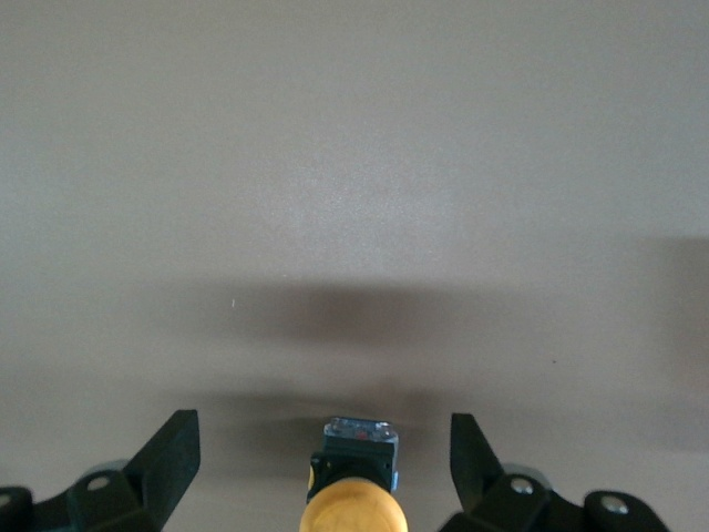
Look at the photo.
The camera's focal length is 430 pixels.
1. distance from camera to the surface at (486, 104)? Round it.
Close to 22 centimetres.
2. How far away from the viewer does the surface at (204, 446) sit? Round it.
It's roughly 23 centimetres from the lens.
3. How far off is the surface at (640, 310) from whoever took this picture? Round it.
The camera is 22 centimetres from the surface at (640, 310).
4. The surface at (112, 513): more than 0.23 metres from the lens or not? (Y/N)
N
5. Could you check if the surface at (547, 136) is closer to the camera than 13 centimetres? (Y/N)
N
